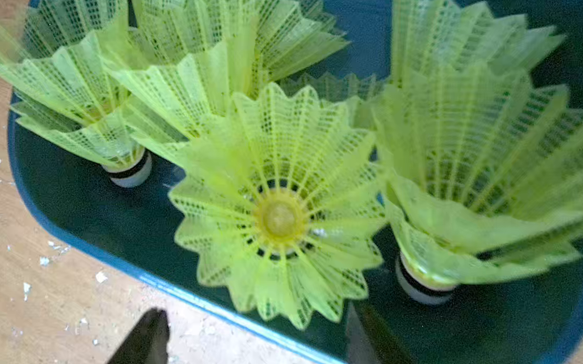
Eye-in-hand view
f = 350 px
(1) Say which is nearer to the lens: pixel (x=74, y=316) or pixel (x=103, y=147). Reply in plain English.
Solution: Pixel (x=103, y=147) is the nearer one.
(2) Please tell me the depth of pixel (x=447, y=27) as seen from the camera. Reply in plain English.
Solution: Close to 13.4 centimetres.
(3) For my depth test, please say which of pixel (x=304, y=47) and pixel (x=474, y=25) is the farther object. Reply in plain English.
Solution: Looks like pixel (x=304, y=47).
(4) How far is pixel (x=447, y=27) located from pixel (x=103, y=147)? Reply in plain English.
Solution: Straight line: 15.6 centimetres.
(5) From this vantage point, how far off is pixel (x=415, y=32)? Reply in plain English.
Solution: Roughly 13.9 centimetres from the viewpoint.
(6) Tell me how far into the scene pixel (x=431, y=334) sits, measured from the camera. Reply in plain English.
Solution: Roughly 16.3 centimetres from the viewpoint.
(7) Checking: how far is pixel (x=74, y=316) from pixel (x=304, y=47)? Reply in plain English.
Solution: Best guess: 22.4 centimetres.
(8) Pixel (x=415, y=32) from pixel (x=474, y=25), distance? Reply in plain English.
Solution: My estimate is 1.9 centimetres.
